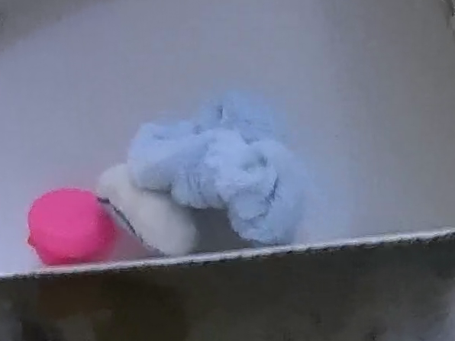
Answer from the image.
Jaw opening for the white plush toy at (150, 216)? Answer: 23 millimeters.
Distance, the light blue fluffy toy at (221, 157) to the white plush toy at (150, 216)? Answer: 45 millimeters.
